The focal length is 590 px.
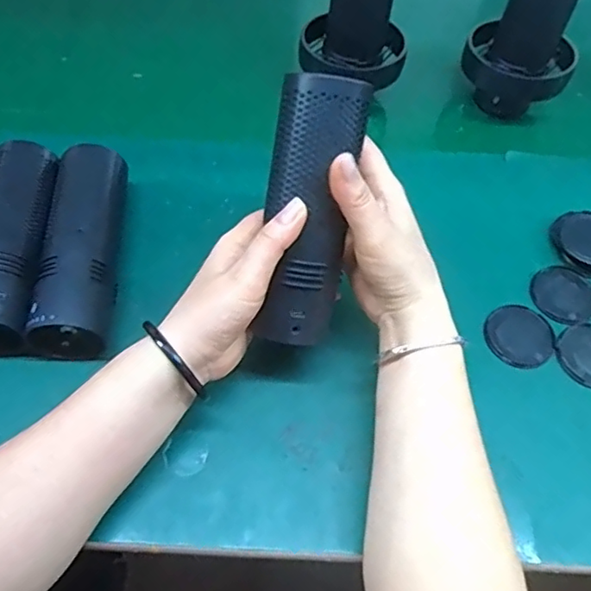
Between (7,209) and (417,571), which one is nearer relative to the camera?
(417,571)

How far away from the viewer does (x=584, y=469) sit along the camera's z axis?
0.41 meters

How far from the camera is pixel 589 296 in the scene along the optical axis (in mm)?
473

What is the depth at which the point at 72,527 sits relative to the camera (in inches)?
12.90

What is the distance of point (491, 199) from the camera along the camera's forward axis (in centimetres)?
50.7

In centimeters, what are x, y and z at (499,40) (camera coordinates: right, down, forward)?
(19.0, -24.0, 55.6)

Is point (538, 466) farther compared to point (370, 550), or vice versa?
point (538, 466)

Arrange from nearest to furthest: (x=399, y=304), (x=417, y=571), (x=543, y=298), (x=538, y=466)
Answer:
(x=417, y=571) < (x=399, y=304) < (x=538, y=466) < (x=543, y=298)

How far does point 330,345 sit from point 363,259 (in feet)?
0.31

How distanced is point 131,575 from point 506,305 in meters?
0.80

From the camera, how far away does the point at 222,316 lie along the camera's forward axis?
1.130 feet

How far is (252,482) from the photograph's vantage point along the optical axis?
1.305ft

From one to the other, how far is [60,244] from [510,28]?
17.31 inches

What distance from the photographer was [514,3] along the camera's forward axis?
0.53 m

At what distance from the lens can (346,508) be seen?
38.8cm

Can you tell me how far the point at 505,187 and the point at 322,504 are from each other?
0.31 m

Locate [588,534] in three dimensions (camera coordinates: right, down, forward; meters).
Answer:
(0.186, 0.152, 0.394)

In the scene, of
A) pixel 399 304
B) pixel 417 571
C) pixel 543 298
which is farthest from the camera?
pixel 543 298

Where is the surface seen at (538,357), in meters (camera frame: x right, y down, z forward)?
(0.179, 0.045, 0.449)

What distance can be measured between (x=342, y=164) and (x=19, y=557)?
0.899 ft

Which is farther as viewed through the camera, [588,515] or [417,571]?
[588,515]

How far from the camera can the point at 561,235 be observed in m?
0.50

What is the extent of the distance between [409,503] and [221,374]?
13.4 cm
